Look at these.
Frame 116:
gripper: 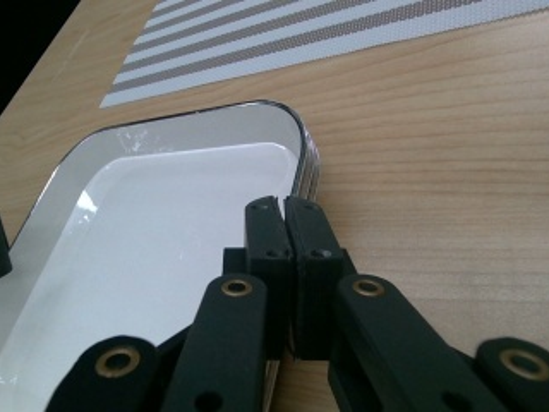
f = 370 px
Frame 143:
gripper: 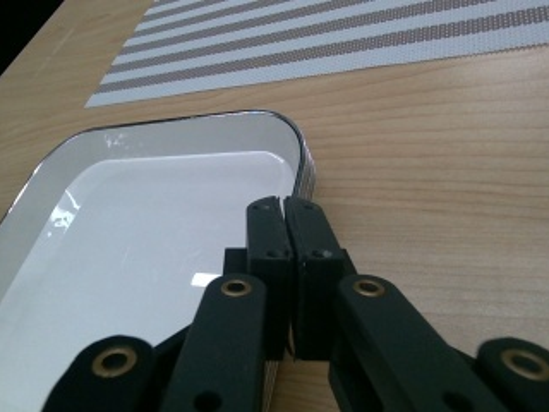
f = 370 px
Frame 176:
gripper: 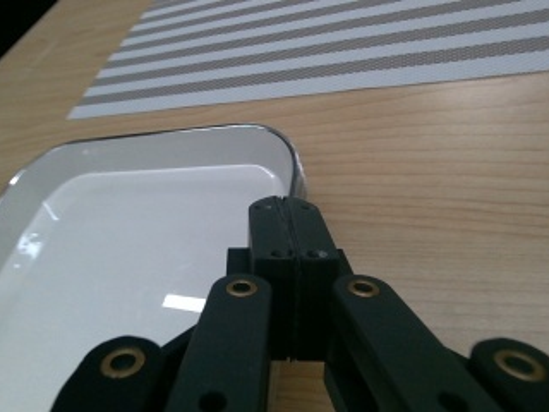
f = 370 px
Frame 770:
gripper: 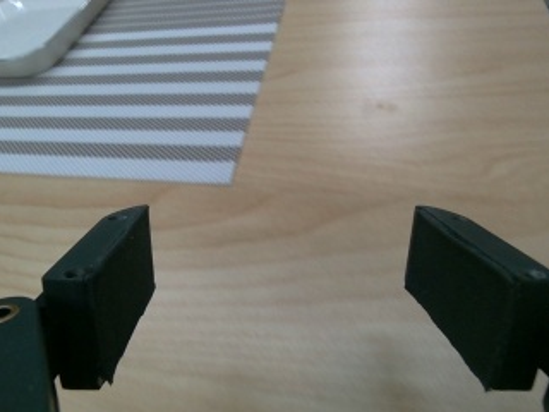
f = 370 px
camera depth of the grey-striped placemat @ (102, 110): 0.233 m
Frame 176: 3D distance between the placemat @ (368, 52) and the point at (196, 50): 0.129 m
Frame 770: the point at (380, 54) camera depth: 0.230 m
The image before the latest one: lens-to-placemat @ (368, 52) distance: 0.216 m
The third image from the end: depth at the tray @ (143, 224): 0.182 m
